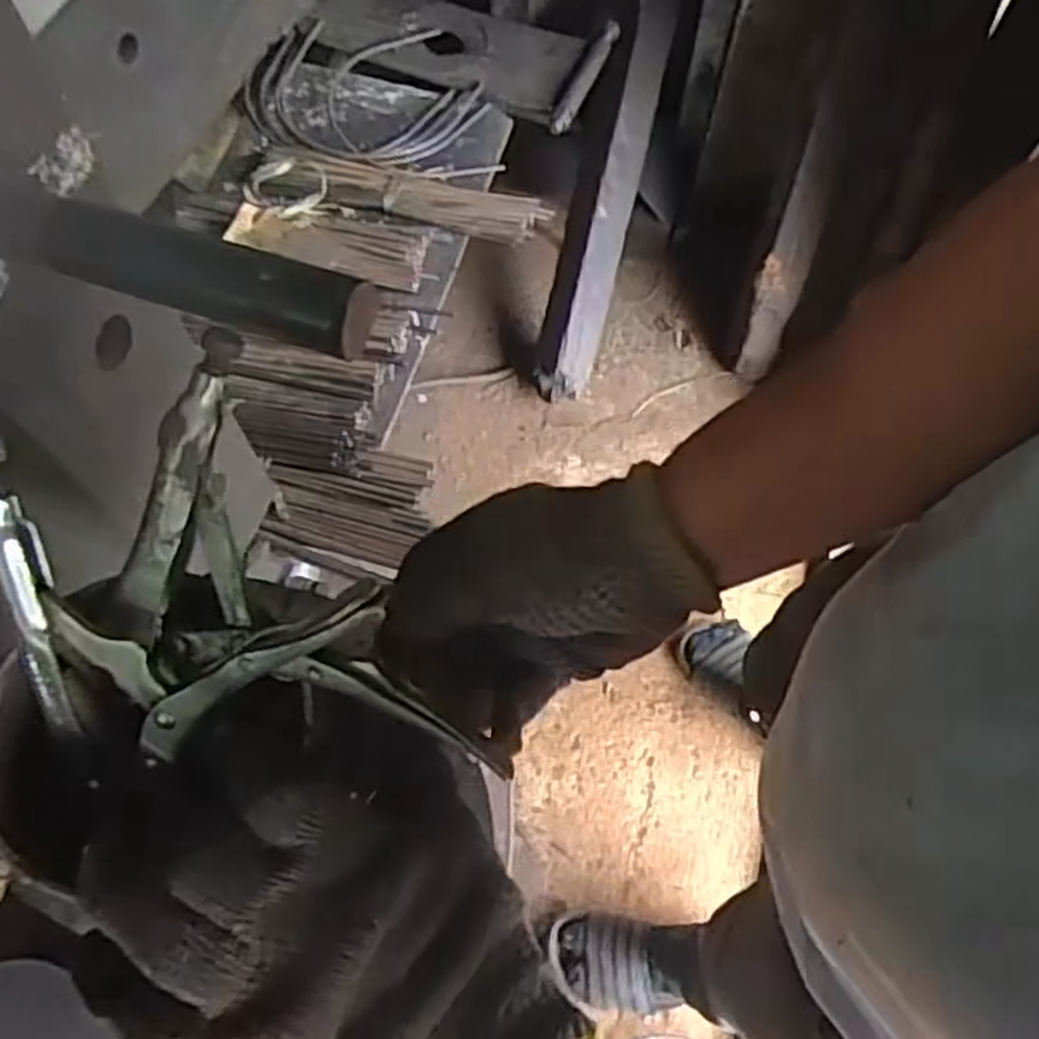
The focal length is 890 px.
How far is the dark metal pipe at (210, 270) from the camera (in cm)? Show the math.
Edges: (43, 229), (373, 327)
True size ≈ 14.6 cm
Size in pixels = √((373 − 43)² + (327 − 229)²) = 344 px
Depth = focal length × true size ÷ size in pixels = 890 × 14.6 ÷ 344 = 37.8 cm
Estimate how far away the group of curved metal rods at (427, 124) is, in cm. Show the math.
Edges: (245, 114), (501, 165)
True size ≈ 32.7 cm
Size in pixels = √((501 − 245)² + (165 − 114)²) = 261 px
Depth = focal length × true size ÷ size in pixels = 890 × 32.7 ÷ 261 = 111.5 cm
